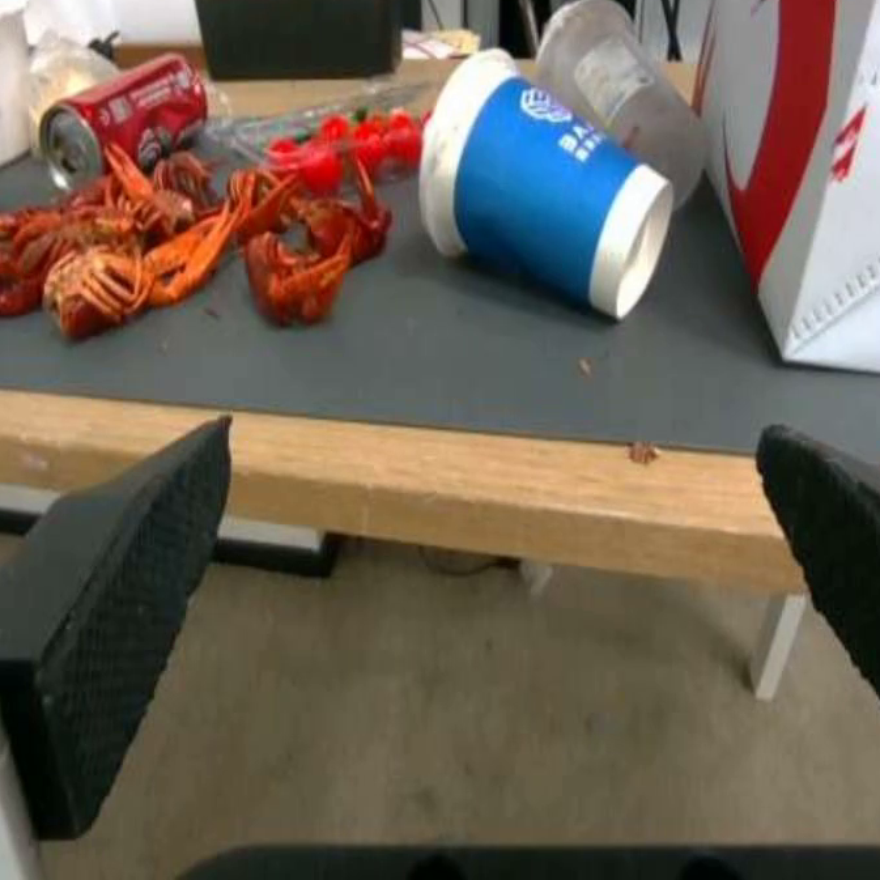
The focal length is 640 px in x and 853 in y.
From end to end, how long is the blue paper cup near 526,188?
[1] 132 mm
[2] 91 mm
1
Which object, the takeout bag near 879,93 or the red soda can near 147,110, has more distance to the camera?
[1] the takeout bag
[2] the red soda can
2
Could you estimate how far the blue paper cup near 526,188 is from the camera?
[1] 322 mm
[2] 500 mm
1
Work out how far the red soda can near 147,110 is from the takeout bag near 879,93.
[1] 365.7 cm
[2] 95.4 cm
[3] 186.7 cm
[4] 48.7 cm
4
